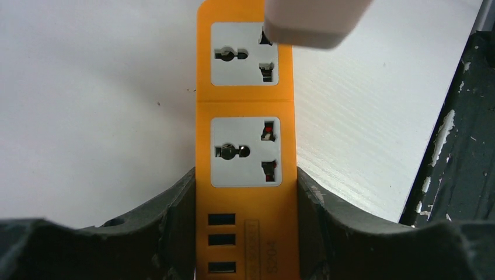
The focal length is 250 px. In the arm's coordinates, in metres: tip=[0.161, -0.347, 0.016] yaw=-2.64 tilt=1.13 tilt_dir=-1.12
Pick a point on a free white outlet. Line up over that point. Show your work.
Free white outlet: at (246, 151)
Spot straight below the gripper: (248, 172)
Error right in the image ≈ -0.003 m
Error up in the image ≈ 0.006 m
Image right, in the arm's axes = (cos(yaw), sin(yaw)) = (cos(-2.64), sin(-2.64)) = (-0.877, -0.481)
Image up, in the arm's axes = (-sin(yaw), cos(yaw)) = (0.481, -0.877)
Move = error right · image right + error up · image up = -0.003 · (-0.877, -0.481) + 0.006 · (0.481, -0.877) = (0.006, -0.004) m
Target = tip + move = (0.161, -0.347) + (0.006, -0.004) = (0.167, -0.351) m
Distance to move = √(0.006² + (-0.004)²) = 0.007 m
Already lined up (within 0.02 m)? 0.007 < 0.02, so yes
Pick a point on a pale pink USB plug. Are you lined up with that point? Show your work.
Pale pink USB plug: at (312, 23)
Spot straight below the gripper: (248, 172)
Error right in the image ≈ 0.008 m
Error up in the image ≈ 0.024 m
Image right, in the arm's axes = (cos(yaw), sin(yaw)) = (cos(-2.64), sin(-2.64)) = (-0.877, -0.481)
Image up, in the arm's axes = (-sin(yaw), cos(yaw)) = (0.481, -0.877)
Move = error right · image right + error up · image up = 0.008 · (-0.877, -0.481) + 0.024 · (0.481, -0.877) = (0.005, -0.025) m
Target = tip + move = (0.161, -0.347) + (0.005, -0.025) = (0.166, -0.372) m
Distance to move = √(0.005² + (-0.025)²) = 0.025 m
Lined up (within 0.02 m)? 0.025 ≥ 0.02, so no
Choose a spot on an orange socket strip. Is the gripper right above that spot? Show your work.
Orange socket strip: at (248, 214)
Spot straight below the gripper: (248, 172)
Error right in the image ≈ -0.002 m
Error up in the image ≈ -0.023 m
Image right, in the arm's axes = (cos(yaw), sin(yaw)) = (cos(-2.64), sin(-2.64)) = (-0.877, -0.481)
Image up, in the arm's axes = (-sin(yaw), cos(yaw)) = (0.481, -0.877)
Move = error right · image right + error up · image up = -0.002 · (-0.877, -0.481) + (-0.023) · (0.481, -0.877) = (-0.009, 0.021) m
Target = tip + move = (0.161, -0.347) + (-0.009, 0.021) = (0.152, -0.326) m
Distance to move = √((-0.009)² + 0.021²) = 0.023 m
Lined up (within 0.02 m)? 0.023 ≥ 0.02, so no
